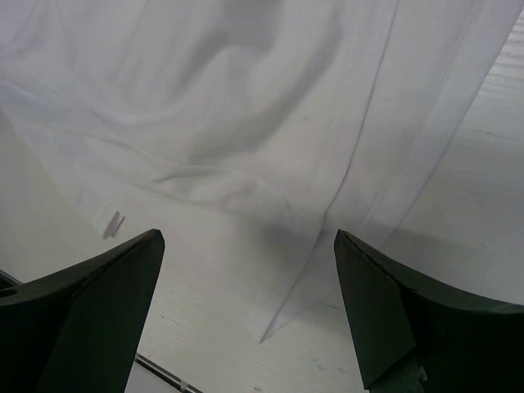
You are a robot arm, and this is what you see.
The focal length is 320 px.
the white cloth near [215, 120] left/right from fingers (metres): 0.026 to the left
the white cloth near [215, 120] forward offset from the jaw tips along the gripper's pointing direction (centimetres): 9.8
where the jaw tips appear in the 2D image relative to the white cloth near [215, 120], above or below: below
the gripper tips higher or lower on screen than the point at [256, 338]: higher
